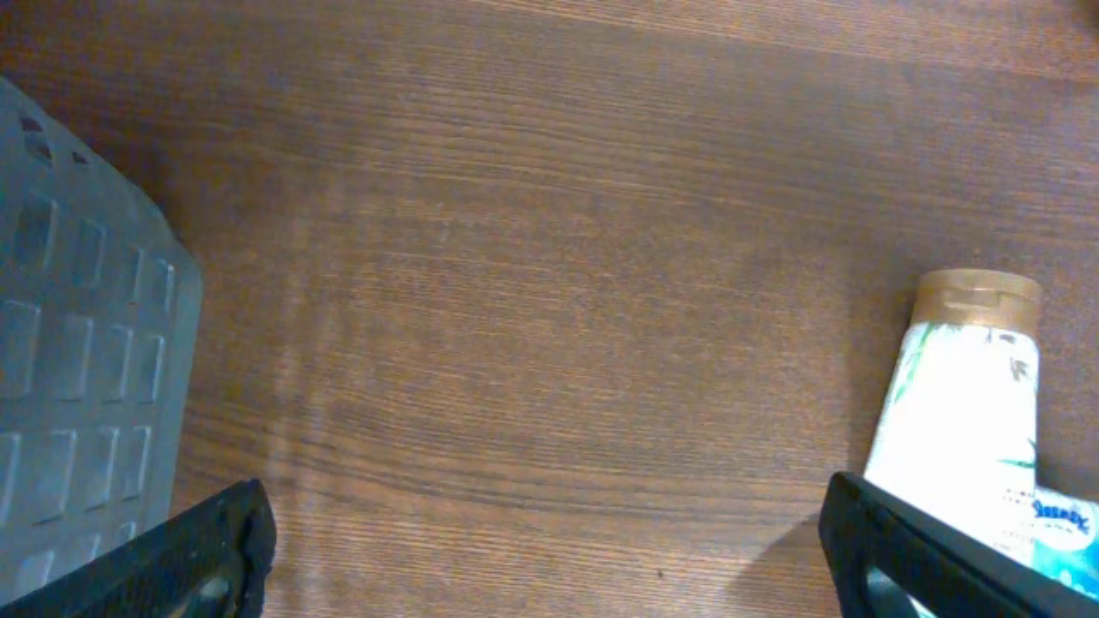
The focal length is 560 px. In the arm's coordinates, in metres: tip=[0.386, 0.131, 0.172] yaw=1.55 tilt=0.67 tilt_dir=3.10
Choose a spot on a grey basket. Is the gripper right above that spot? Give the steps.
Grey basket: pixel (100, 282)
Where the gripper would land: (542, 457)
Gap right in the picture ~ -0.161 m
Gap up in the picture ~ 0.063 m
Picture right, in the arm's axes = (cos(yaw), sin(yaw)) = (cos(1.55), sin(1.55)) = (0.021, 1.000)
Picture up, in the arm's axes = (-sin(yaw), cos(yaw)) = (-1.000, 0.021)
Move = gap right * picture right + gap up * picture up = -0.161 * (0.021, 1.000) + 0.063 * (-1.000, 0.021) = (-0.066, -0.160) m
Goal = tip + move = (0.386, 0.131) + (-0.066, -0.160) = (0.320, -0.029) m
Distance to move = sqrt((-0.066)**2 + (-0.160)**2) = 0.173 m
Lined up (within 0.02 m)? 0.173 >= 0.02, so no
